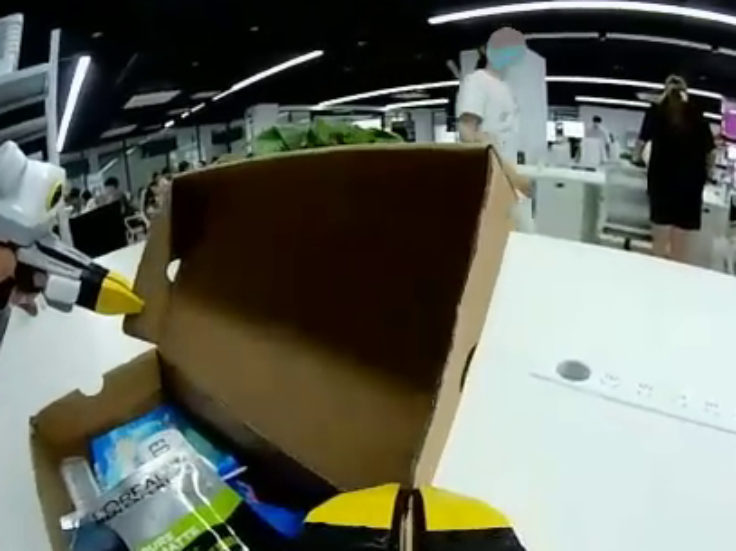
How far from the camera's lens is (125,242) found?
243.0 cm

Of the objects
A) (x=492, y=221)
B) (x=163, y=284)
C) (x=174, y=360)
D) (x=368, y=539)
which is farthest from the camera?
(x=163, y=284)

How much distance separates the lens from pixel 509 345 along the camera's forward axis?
440 millimetres

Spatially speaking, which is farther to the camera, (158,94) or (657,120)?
(158,94)

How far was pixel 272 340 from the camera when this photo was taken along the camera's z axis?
0.749 ft

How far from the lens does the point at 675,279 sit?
0.596 meters

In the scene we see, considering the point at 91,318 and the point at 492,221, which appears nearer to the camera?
the point at 492,221

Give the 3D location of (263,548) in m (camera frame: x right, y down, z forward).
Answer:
(-0.056, 0.133, 0.150)

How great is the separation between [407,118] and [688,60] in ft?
14.988

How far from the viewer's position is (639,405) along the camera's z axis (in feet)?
0.975

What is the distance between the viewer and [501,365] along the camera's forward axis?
404mm

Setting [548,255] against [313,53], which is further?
[313,53]

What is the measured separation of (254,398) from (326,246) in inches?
4.06

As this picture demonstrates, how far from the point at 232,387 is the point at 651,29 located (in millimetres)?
5433

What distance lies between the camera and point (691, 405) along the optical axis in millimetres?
274

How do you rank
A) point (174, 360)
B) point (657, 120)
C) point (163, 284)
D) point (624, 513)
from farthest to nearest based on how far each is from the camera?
point (657, 120)
point (163, 284)
point (174, 360)
point (624, 513)

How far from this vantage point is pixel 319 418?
0.188 m

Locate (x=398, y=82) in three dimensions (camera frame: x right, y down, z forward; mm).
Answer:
(418, -3054, 5457)

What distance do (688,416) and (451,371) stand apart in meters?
0.343

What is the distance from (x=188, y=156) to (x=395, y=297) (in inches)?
253.92

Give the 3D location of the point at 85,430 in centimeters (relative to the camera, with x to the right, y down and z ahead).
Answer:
(-26.3, 13.2, 25.8)

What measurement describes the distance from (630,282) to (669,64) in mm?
6011

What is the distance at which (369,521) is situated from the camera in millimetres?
79
